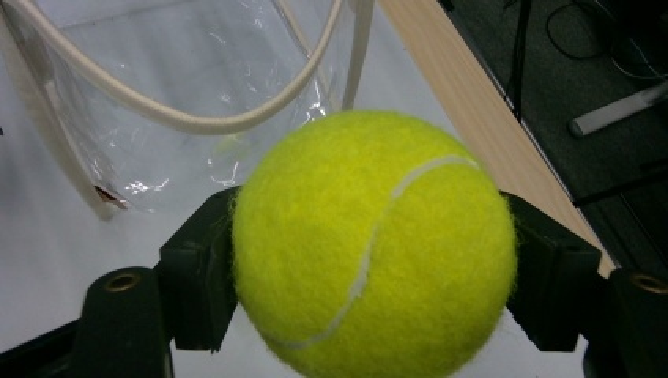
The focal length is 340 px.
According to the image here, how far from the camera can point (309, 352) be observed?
0.07 m

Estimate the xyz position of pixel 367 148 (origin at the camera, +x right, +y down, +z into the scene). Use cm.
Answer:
(0.7, -0.8, 6.7)

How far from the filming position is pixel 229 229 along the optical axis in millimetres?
80

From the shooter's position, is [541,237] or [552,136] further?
[552,136]

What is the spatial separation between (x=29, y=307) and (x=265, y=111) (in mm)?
279

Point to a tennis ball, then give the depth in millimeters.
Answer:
[375, 244], 60 millimeters

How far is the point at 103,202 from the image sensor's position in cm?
26.2

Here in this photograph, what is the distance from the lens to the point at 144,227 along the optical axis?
292 mm

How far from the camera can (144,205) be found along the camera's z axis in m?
0.30

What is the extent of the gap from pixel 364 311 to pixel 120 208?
0.27m

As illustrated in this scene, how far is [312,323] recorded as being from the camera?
0.06 meters

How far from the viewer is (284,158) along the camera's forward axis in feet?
0.24

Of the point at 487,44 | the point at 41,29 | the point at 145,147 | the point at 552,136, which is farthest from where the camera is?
the point at 487,44

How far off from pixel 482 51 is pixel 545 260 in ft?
4.68

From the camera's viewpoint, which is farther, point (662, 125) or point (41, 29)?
point (662, 125)

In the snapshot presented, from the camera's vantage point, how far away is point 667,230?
3.670 feet

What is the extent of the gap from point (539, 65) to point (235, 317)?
146.3 centimetres

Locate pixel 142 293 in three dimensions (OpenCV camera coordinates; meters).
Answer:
(-0.034, 0.019, 0.061)
